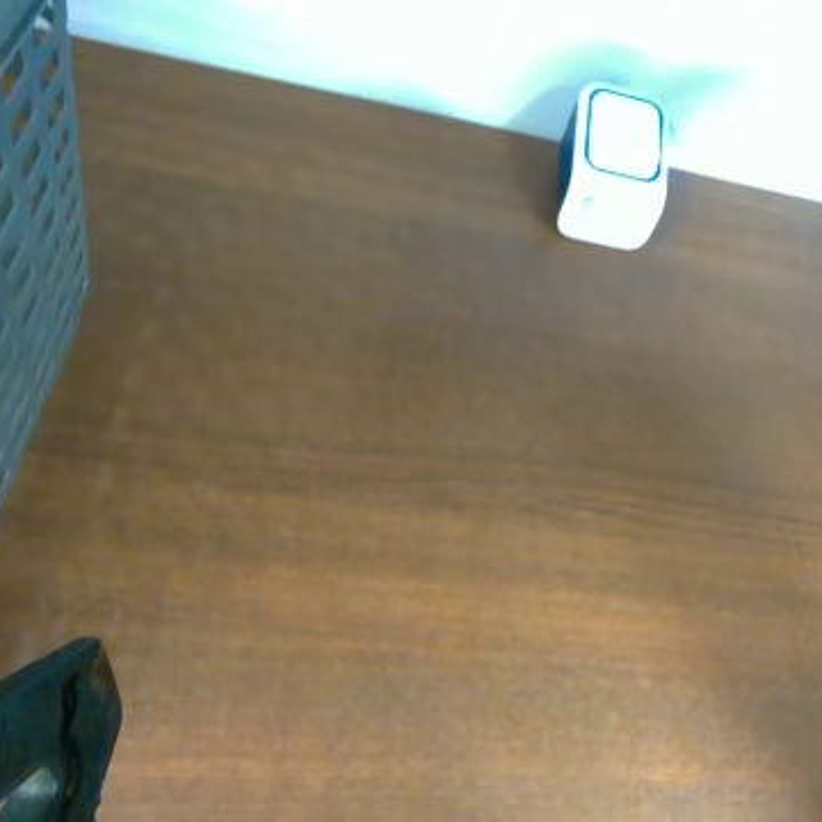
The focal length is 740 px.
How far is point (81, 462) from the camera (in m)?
0.47
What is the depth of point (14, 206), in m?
0.33
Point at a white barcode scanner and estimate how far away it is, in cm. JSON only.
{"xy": [613, 158], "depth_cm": 65.6}
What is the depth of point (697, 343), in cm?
66.4
